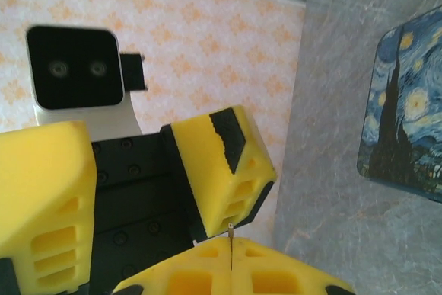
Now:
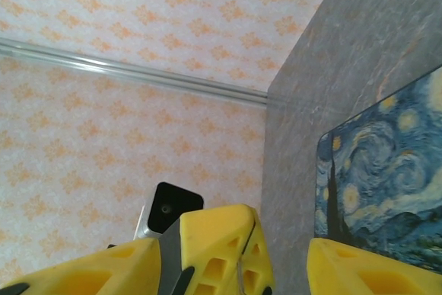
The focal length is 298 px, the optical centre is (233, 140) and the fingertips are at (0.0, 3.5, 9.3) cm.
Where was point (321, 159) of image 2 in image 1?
[381, 60]
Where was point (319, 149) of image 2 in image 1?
[379, 49]
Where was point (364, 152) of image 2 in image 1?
out of view
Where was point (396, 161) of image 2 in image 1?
out of view
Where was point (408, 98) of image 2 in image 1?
out of view
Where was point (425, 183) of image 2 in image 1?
out of view
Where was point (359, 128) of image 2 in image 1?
out of view
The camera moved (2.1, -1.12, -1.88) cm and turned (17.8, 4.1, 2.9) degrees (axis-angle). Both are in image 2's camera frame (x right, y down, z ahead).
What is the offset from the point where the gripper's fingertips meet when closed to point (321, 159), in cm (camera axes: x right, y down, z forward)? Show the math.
Match in image 1: (381, 60)
Lens distortion: small
Without the rotation = (381, 60) rotated by (-17.8, -4.1, -2.9) degrees = (349, 149)
Shift in x = 349 - 321 = 28 px
Pixels from centre = 349 - 233 = 116 px
Depth = (focal length * move right - pixels from centre * move ahead) / shift = (298 * 2.1 - 116 * (-1.88)) / 28 = (625.8 - (-218.08)) / 28 = 843.88 / 28 = 30.1 cm
Right of the camera = (x - centre x) * depth / focal length = (321 - 233) * 30.1 / 298 = 8.9 cm
Down from the camera = (y - centre y) * depth / focal length = (159 - 140) * 30.1 / 298 = 1.9 cm
Offset = (right, down, depth) - fingertips = (8.9, 1.9, 30.1) - (0.0, 3.5, 9.3) = (8.9, -1.6, 20.8) cm
Between the fingers? no
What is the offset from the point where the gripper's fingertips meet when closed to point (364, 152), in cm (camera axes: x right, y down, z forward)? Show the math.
Match in image 1: out of view, so can't triangulate
Depth by eye ≈ 22.3 cm
Right of the camera = (x - centre x) * depth / focal length = (364 - 233) * 22.3 / 298 = 9.8 cm
Down from the camera = (y - centre y) * depth / focal length = (152 - 140) * 22.3 / 298 = 0.9 cm
Offset = (right, down, depth) - fingertips = (9.8, 0.9, 22.3) - (0.0, 3.5, 9.3) = (9.8, -2.6, 13.0) cm
Between the fingers? no
